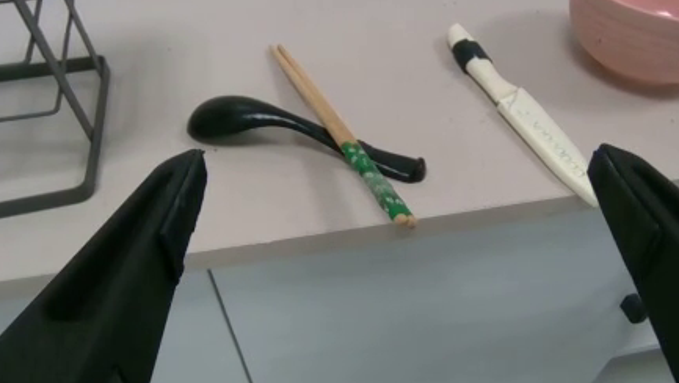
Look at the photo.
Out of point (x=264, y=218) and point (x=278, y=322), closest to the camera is point (x=264, y=218).
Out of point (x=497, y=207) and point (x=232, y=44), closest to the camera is point (x=497, y=207).
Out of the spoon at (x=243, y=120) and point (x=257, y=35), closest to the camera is the spoon at (x=243, y=120).
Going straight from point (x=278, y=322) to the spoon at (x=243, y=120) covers 14.4 centimeters.
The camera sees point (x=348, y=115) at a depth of 36.5 centimeters.
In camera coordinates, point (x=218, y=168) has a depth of 32.9 centimeters.
